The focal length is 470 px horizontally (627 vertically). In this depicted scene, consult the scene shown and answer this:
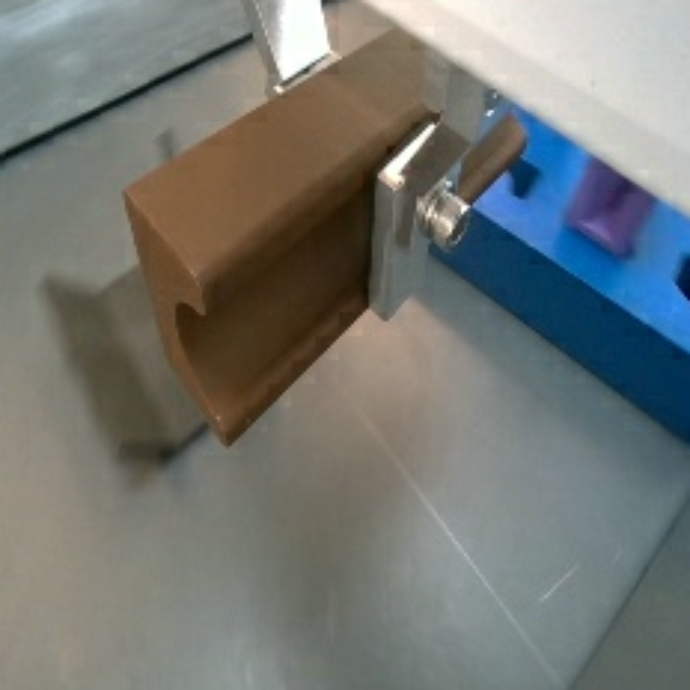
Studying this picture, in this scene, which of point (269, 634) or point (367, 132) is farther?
point (269, 634)

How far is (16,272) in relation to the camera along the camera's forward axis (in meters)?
0.343

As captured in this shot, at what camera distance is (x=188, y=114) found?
0.435 metres

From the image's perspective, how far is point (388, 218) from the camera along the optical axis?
0.113 meters

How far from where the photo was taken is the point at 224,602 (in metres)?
0.246

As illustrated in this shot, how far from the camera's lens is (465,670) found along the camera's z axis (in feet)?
0.771

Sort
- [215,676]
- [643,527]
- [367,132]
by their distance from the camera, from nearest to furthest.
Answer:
1. [367,132]
2. [215,676]
3. [643,527]

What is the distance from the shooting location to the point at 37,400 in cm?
29.6

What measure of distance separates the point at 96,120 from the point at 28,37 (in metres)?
0.073

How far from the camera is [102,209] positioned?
375 millimetres

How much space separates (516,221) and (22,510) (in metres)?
0.332

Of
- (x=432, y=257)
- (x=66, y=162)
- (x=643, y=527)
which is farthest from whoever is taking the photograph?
(x=66, y=162)

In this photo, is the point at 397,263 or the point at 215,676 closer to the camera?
the point at 397,263

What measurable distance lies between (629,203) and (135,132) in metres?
0.400

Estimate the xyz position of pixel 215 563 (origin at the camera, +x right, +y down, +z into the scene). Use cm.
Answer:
(-7.2, 9.1, 25.5)

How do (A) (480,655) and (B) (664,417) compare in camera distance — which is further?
(B) (664,417)

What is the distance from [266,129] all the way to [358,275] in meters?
0.039

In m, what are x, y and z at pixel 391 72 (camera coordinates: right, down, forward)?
(0.012, -0.055, 0.124)

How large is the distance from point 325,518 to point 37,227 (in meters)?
0.296

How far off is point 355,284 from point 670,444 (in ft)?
0.867

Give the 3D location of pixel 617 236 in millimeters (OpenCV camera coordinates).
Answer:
(168, -50, 289)

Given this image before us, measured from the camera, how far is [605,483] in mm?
281

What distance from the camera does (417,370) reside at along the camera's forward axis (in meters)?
0.314
